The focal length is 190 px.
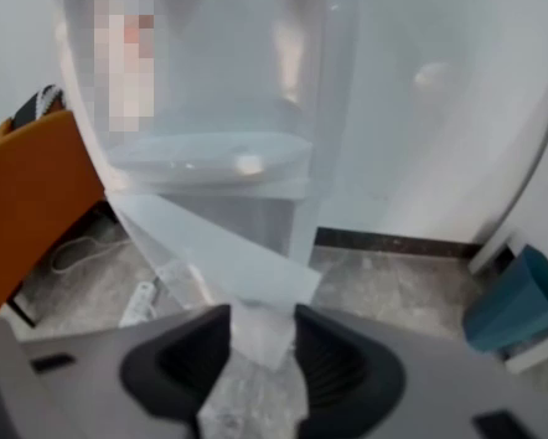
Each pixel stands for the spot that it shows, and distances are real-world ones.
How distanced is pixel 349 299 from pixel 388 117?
1.630 ft

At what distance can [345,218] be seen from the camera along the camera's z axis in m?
0.57

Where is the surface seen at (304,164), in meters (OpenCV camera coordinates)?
(0.028, -0.049, 0.163)

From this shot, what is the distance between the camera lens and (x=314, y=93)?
14.0cm

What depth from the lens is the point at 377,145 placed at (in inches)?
16.13

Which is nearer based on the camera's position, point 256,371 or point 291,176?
point 291,176

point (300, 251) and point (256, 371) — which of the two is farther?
point (256, 371)

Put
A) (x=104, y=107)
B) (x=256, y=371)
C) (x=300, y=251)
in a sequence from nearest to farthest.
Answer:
(x=104, y=107) → (x=300, y=251) → (x=256, y=371)

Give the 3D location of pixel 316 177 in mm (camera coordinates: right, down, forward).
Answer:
(41, -40, 176)

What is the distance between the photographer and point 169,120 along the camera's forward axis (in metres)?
0.17

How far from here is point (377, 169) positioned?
0.45m

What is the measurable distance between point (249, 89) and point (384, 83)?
350mm

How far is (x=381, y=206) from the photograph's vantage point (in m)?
0.52

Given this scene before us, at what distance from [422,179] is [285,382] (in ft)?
2.04

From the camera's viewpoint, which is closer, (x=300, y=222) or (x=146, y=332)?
(x=146, y=332)

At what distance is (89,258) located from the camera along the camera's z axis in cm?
55.3

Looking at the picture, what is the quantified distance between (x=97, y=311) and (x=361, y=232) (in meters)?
0.91

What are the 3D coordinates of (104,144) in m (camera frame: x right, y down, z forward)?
(-0.202, -0.091, 0.163)

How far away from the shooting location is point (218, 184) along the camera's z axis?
16.9 centimetres

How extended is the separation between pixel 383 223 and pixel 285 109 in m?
0.54

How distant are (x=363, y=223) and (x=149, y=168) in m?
0.59

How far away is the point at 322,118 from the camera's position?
14.8 centimetres

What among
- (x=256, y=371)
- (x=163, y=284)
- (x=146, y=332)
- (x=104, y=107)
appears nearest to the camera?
(x=146, y=332)
